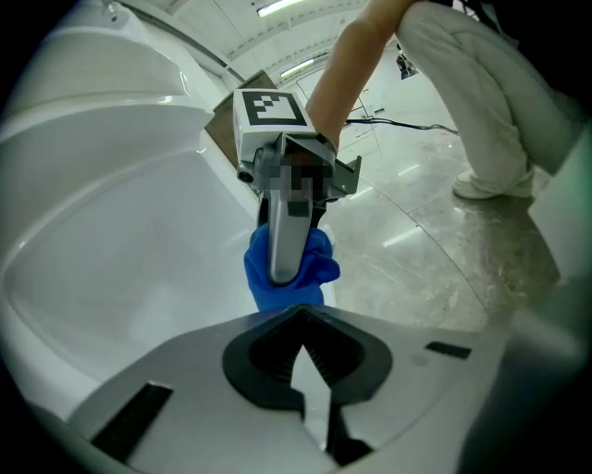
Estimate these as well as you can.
### Give the depth of the point at 300,156 relative to the camera. Tell me briefly.
10.7 centimeters.

### Give the depth of the point at 357,163 relative to the camera. Tell me briefly.
16.2 centimeters.

### Give the depth of the point at 376,180 relative to the camera. Tell me briefly.
53.7 centimeters.

### Give the depth of the point at 395,277 relative to the camera. Tell me briefly.
24.6 centimeters.

### Give the depth of the point at 373,293 relative to the camera. Tell me briefly.
25.1 centimeters.

### Give the depth of the point at 391,205 relative to the camera. Tell me briefly.
38.7 centimeters.

### Is the point at 291,206 less than 24 centimeters out from the lens?
yes

